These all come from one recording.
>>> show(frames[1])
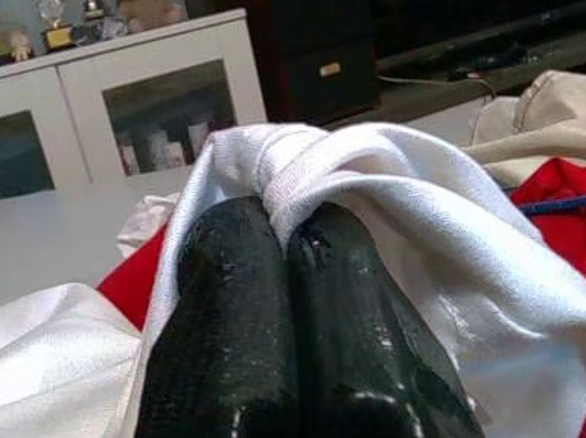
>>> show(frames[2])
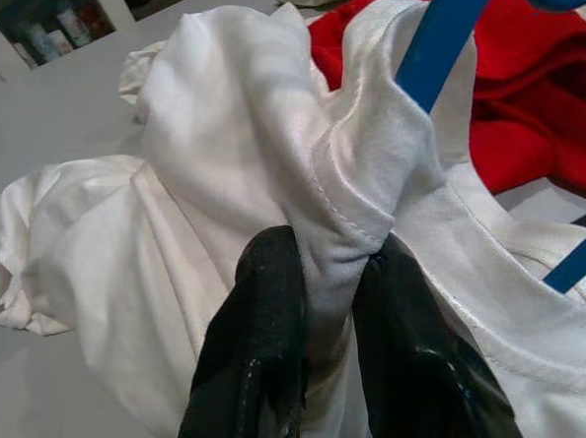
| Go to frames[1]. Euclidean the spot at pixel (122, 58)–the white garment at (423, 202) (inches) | 41.4 |
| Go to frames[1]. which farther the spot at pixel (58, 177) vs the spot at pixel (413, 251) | spot at pixel (58, 177) |
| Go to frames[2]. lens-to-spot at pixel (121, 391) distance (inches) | 6.2 |
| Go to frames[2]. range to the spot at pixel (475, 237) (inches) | 3.9 |
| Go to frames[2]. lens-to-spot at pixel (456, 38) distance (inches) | 2.6 |
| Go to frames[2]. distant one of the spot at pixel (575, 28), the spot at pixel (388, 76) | spot at pixel (575, 28) |
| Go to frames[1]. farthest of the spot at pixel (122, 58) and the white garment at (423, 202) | spot at pixel (122, 58) |
